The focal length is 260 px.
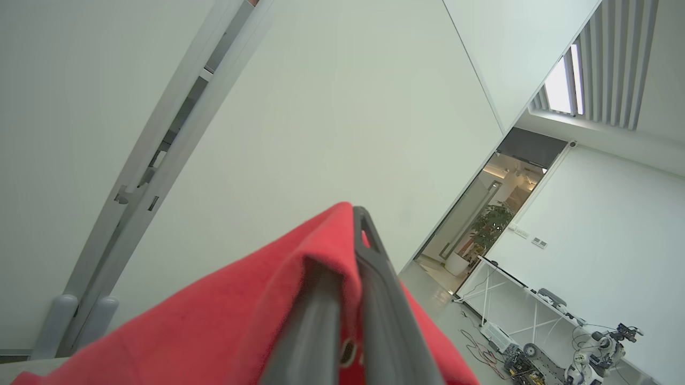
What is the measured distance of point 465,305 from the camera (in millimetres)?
3027

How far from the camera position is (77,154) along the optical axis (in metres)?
0.421

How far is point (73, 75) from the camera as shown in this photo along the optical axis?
14.77 inches

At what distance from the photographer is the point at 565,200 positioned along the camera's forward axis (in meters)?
2.801

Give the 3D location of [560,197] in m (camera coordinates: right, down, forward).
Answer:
(2.431, 0.063, 2.854)

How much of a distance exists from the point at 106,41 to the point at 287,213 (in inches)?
19.12

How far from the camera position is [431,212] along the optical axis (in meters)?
1.108

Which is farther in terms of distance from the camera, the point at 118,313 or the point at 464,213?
the point at 464,213

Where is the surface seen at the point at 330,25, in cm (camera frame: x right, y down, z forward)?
(-2.4, -34.5, 53.8)

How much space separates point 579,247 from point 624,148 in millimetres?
1181

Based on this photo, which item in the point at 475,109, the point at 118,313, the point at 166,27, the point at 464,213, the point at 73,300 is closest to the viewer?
the point at 166,27

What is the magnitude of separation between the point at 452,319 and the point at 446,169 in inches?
83.41

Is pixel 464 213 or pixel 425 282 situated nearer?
pixel 425 282

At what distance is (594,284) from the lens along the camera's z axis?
2.290 metres

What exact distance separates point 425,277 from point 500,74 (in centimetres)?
282.4

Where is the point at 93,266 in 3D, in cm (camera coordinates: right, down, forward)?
(-50.5, 15.3, 51.0)

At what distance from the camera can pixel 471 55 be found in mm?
802

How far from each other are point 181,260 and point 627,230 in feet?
11.742

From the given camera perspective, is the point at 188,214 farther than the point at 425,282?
No

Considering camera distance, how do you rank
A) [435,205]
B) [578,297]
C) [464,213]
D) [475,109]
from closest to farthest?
[475,109], [435,205], [578,297], [464,213]

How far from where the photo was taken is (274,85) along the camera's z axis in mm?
539

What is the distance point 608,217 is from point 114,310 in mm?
3662

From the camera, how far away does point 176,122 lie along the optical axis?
0.483m
